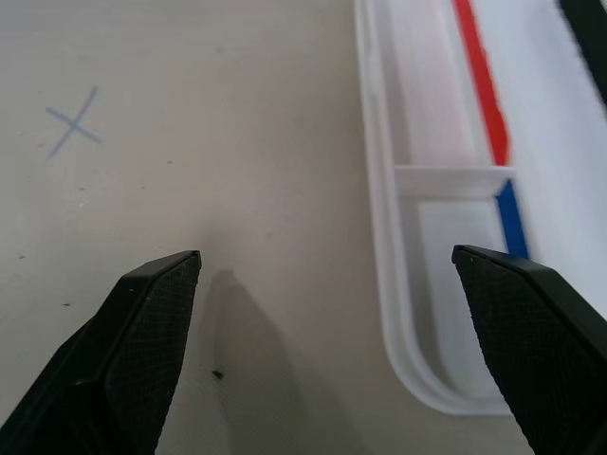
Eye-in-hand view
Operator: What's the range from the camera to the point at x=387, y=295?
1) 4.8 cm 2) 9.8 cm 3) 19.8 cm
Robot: 2
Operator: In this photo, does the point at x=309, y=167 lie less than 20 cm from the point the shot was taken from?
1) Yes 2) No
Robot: 1
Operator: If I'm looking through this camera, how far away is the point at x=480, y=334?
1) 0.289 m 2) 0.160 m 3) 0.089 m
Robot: 3
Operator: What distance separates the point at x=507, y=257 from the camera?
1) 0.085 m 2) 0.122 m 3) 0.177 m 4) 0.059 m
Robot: 1
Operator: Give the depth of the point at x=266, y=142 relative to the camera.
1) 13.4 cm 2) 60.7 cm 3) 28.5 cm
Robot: 1
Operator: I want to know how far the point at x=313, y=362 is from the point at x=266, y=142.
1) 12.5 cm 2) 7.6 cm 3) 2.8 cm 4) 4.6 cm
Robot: 2
